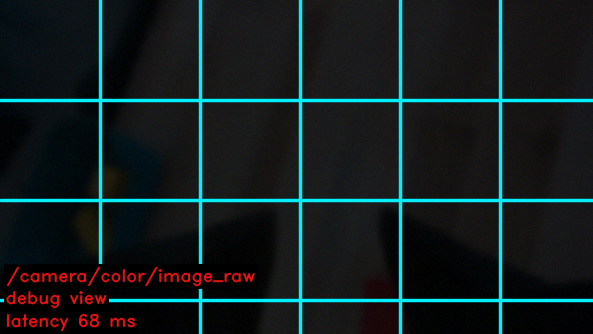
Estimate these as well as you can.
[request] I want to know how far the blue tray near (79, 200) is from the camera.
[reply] 31.7 cm.
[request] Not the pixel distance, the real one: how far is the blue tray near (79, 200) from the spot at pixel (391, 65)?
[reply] 33.8 cm.
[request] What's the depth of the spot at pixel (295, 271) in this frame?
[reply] 22.8 cm.
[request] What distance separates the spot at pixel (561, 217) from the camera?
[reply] 17.3 cm.
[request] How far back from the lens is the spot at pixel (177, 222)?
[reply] 28.1 cm.
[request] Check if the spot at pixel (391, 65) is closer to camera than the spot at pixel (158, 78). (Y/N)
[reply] Y.
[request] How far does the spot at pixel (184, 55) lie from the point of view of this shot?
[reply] 32.2 cm.
